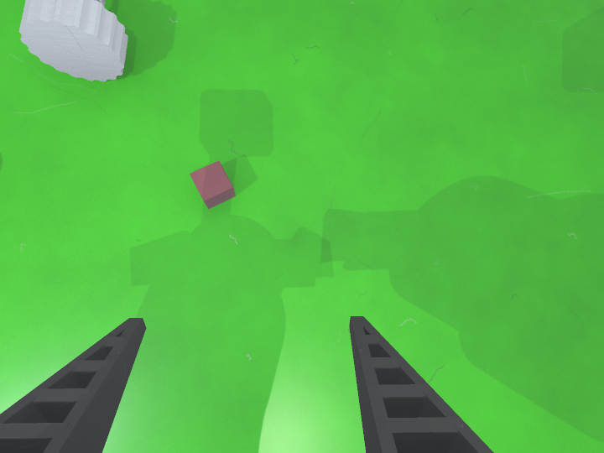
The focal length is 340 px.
the cube at (213, 184) depth: 18.6 cm
the cube at (213, 184) to the bolt at (75, 37) straight line: 10.1 cm
depth of the bolt at (75, 37): 17.3 cm
the spot at pixel (118, 97) z-depth: 20.8 cm
the spot at pixel (414, 96) depth (from camera): 23.4 cm
